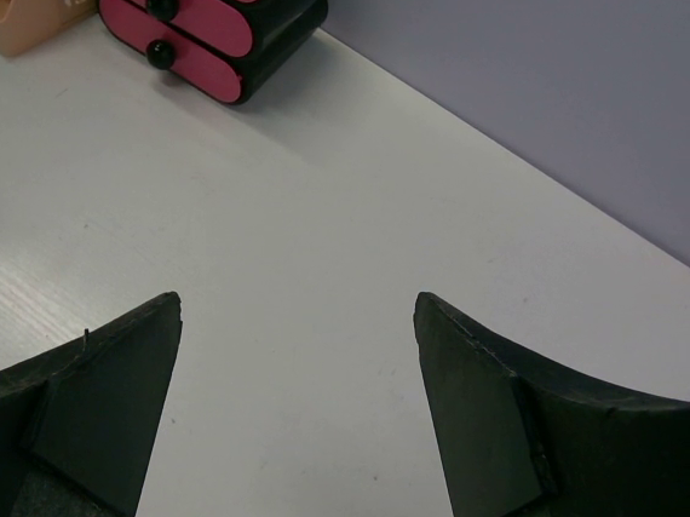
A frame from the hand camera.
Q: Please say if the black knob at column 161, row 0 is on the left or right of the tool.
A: left
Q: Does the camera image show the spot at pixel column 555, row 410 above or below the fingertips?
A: below
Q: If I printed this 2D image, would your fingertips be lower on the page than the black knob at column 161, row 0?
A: yes
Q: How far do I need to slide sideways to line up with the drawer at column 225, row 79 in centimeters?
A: left 9
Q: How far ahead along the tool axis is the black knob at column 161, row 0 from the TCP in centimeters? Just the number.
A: 36
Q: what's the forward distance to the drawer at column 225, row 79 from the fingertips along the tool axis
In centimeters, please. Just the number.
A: 36
